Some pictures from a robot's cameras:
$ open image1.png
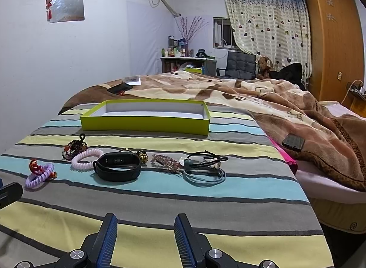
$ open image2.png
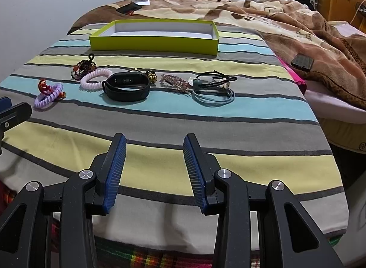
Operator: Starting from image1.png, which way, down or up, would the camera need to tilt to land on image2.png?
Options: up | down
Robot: down
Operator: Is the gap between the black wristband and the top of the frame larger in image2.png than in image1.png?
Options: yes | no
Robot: no
